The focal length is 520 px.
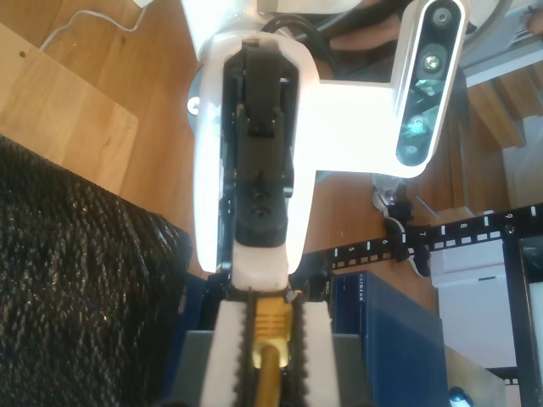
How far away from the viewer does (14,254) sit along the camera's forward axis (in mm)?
489

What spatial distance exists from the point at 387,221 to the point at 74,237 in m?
2.555

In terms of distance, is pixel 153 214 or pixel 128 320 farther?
pixel 153 214

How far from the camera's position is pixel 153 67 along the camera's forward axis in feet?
6.567

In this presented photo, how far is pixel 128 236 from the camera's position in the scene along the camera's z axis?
1.952 ft

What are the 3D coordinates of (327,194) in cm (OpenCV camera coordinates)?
(25.0, -3.3, 257.6)

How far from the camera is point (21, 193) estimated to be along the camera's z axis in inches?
19.85

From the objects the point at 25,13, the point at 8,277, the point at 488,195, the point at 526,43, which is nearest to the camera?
the point at 8,277

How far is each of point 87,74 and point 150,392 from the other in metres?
1.424

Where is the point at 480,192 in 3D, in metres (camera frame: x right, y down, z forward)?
(1.402, -0.064, 3.596)

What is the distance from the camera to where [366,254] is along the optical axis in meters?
0.608

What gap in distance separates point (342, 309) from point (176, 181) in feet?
4.865

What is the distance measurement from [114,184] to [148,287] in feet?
0.597

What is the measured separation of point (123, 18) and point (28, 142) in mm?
1462

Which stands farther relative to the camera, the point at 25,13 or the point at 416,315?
the point at 25,13

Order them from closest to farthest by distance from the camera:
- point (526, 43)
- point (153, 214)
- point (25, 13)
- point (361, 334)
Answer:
1. point (361, 334)
2. point (153, 214)
3. point (25, 13)
4. point (526, 43)

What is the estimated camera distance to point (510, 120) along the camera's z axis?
3910 mm

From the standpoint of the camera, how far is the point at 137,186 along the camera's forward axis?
1.828 m

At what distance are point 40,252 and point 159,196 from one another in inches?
55.33

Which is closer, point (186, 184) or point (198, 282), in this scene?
point (198, 282)

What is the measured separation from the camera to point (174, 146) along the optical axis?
2003mm

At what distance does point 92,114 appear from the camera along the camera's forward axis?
716 mm

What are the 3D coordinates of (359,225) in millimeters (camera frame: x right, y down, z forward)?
(434, 132, 2749)
